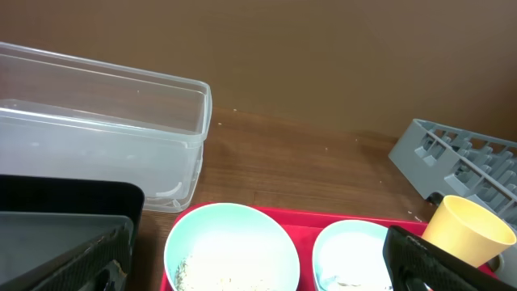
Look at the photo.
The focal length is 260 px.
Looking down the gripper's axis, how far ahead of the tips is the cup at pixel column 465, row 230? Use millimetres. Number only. 150
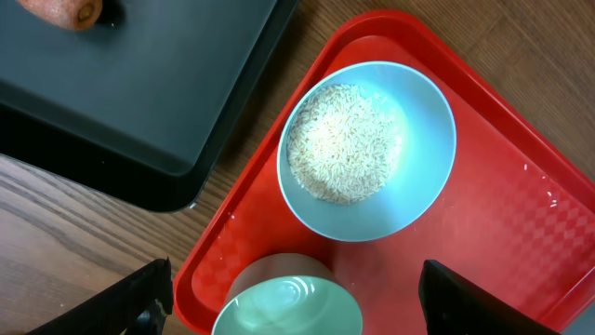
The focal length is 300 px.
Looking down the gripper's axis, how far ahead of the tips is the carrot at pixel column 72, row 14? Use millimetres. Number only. 99
